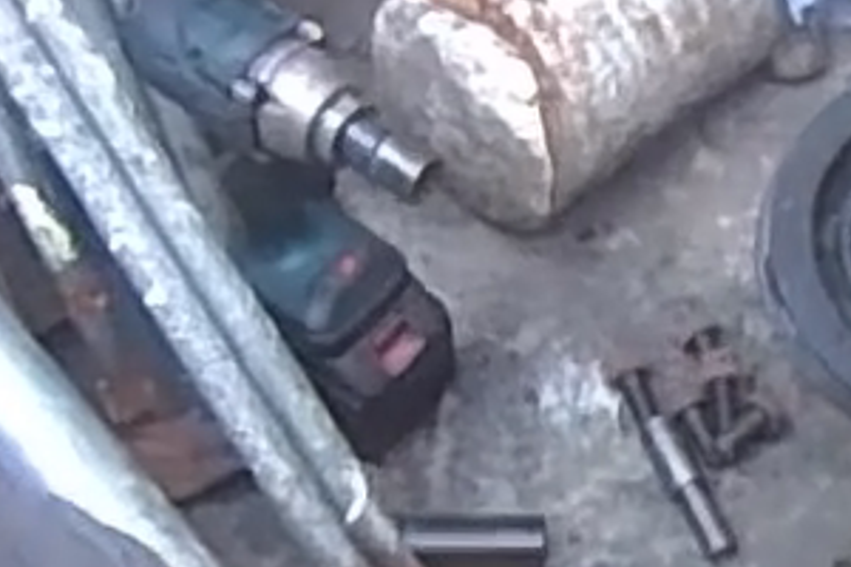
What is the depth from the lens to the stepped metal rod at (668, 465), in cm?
93.4
